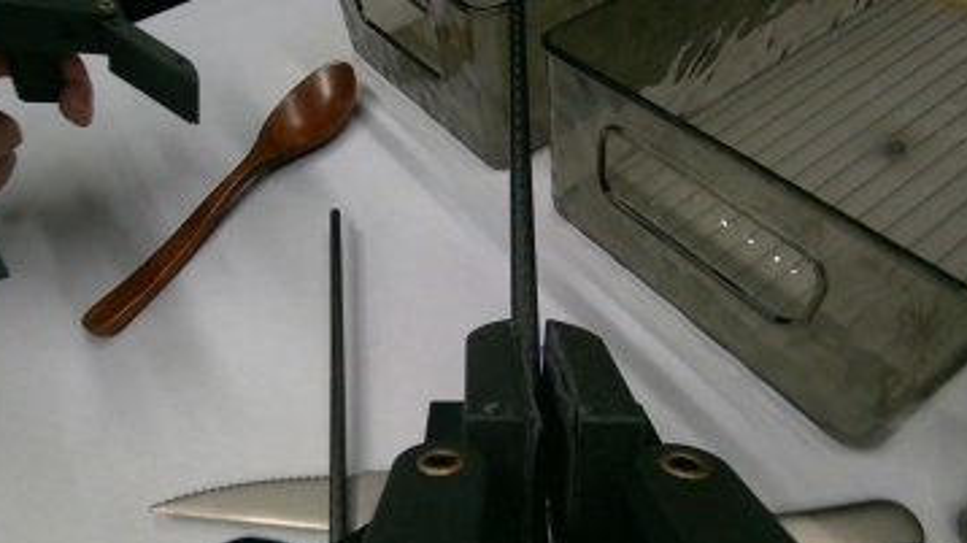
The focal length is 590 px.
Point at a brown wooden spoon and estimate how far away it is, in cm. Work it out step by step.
Pixel: (309, 114)
Opposite edges: (91, 334), (353, 73)
Apparent size = √((353 − 91)² + (334 − 73)²) = 370 px
True size ≈ 17.9 cm
Distance = focal length × true size / apparent size = 590 × 17.9 / 370 = 28.5 cm
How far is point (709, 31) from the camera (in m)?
0.247
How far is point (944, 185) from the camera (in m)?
0.232
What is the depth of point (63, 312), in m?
0.263
